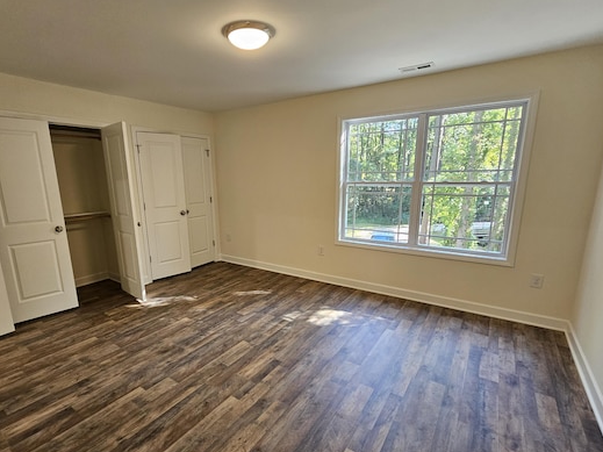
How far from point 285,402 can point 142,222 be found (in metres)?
3.11

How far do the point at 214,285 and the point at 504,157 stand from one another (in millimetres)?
3620

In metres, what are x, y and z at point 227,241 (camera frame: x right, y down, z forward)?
(-1.34, 0.27, 5.12)

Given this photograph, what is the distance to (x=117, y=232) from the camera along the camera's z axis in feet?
11.9

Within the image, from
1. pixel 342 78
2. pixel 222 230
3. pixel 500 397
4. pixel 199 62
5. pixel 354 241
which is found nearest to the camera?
pixel 500 397

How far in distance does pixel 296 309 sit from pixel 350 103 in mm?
2519

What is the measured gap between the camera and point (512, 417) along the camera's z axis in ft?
6.23

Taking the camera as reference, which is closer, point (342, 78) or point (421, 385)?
point (421, 385)

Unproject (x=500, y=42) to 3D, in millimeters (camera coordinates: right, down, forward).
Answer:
(1529, -1426, 2500)

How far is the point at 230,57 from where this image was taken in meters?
2.53

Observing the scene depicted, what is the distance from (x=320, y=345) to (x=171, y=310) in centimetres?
172

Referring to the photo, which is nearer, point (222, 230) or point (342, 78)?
point (342, 78)

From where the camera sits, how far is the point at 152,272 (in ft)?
13.3

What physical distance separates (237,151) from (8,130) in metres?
2.71

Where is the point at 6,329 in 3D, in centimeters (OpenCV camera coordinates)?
(-282, 99, 256)

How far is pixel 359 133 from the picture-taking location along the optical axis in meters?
3.80

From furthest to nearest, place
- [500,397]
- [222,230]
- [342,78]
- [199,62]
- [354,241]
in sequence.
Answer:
[222,230], [354,241], [342,78], [199,62], [500,397]

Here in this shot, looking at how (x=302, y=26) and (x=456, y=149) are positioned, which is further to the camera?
(x=456, y=149)

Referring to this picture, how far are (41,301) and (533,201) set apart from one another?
5023 mm

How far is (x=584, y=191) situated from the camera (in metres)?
2.76

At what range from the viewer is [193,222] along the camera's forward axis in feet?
15.3

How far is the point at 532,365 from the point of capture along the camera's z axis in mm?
2418

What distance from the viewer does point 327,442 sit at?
1.64 metres
